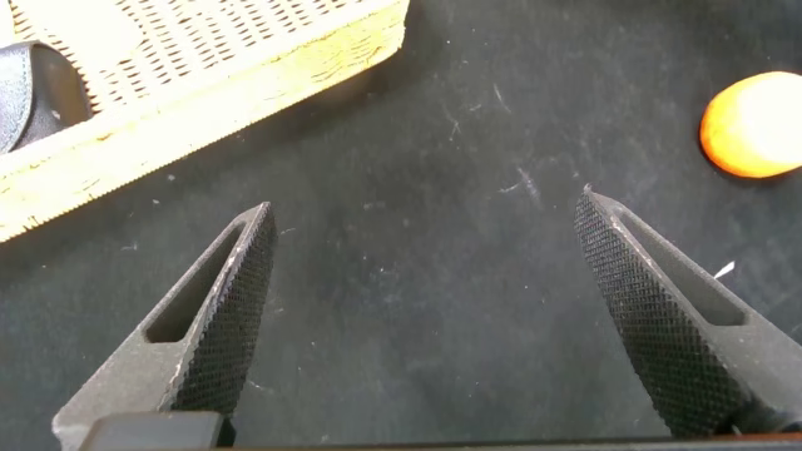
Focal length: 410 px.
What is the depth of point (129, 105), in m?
0.197
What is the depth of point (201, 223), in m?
0.254
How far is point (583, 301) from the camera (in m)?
0.280
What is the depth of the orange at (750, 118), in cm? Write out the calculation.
Physical size ~ 7.2 cm
Opposite edges: (750, 78), (750, 177)
Size in the image = 177 - 78 = 99 px
Distance = focal length * physical size / size in the image = 410 * 7.2 / 99 = 29.8 cm
